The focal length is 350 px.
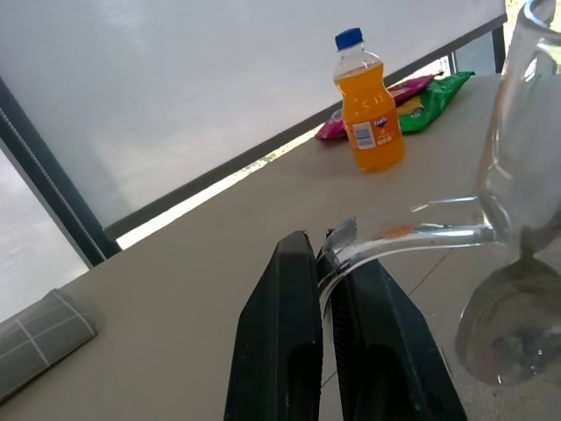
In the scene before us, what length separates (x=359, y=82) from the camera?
0.391m

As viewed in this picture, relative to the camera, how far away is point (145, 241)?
0.499 m

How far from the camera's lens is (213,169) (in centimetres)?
71.4

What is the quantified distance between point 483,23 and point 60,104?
125.3 centimetres

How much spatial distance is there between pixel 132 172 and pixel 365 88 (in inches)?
17.83

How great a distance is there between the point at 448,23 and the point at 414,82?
63.3cm

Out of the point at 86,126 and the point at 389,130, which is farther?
the point at 86,126

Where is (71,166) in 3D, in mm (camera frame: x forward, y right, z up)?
(593, -366, 78)

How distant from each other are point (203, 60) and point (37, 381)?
58.0 centimetres

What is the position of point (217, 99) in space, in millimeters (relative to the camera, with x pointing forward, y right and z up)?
(696, -130, 225)

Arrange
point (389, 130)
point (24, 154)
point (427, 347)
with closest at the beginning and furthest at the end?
point (427, 347)
point (389, 130)
point (24, 154)

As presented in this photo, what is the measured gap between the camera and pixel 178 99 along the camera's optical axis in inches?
25.91

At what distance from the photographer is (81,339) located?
319 millimetres

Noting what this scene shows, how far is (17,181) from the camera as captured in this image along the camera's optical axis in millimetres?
575

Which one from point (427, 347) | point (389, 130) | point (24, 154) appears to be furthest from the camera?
point (24, 154)

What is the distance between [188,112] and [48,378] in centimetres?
50.4

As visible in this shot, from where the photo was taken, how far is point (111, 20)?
0.581 metres

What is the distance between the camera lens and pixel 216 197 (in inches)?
21.76

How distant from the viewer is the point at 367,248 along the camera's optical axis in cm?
7.7

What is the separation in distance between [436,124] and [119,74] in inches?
21.00

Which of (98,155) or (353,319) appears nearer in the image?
(353,319)

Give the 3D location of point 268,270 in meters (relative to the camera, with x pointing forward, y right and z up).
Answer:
(0.077, -0.003, -0.013)

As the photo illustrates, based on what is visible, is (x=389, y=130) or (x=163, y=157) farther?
(x=163, y=157)
